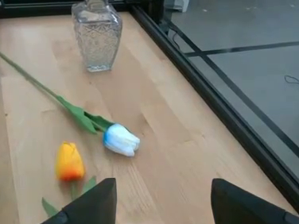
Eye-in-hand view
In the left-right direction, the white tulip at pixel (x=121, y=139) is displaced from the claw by 35 millimeters left.
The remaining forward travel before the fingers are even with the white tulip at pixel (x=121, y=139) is 202 millimeters.
